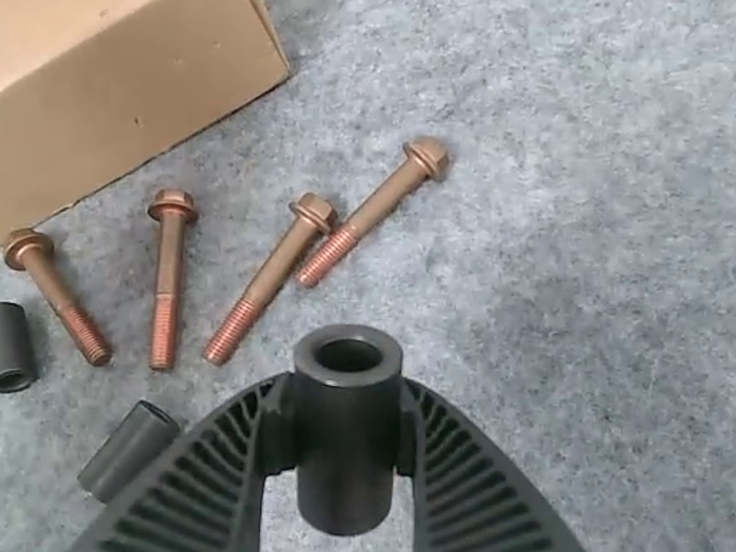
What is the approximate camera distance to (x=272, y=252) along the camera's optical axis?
25.3 centimetres

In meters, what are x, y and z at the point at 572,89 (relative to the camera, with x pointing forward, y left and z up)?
(0.259, -0.082, 0.075)

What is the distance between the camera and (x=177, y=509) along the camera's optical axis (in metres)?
0.089

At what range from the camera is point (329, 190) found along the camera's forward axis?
270mm

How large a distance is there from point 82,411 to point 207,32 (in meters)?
0.158

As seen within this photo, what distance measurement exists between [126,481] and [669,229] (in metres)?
0.211

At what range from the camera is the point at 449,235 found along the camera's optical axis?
24.7 centimetres

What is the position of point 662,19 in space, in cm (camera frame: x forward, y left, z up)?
(26.2, -12.0, 10.4)

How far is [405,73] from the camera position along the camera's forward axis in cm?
28.4

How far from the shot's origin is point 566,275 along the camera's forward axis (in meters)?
0.229

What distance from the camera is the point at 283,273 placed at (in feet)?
0.820

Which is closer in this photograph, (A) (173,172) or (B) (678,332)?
(B) (678,332)

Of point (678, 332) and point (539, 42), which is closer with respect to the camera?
point (678, 332)

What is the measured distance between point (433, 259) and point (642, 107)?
100mm

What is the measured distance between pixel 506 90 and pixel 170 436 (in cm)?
18.9

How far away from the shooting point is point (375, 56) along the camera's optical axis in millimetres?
293

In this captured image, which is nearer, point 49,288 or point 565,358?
point 565,358
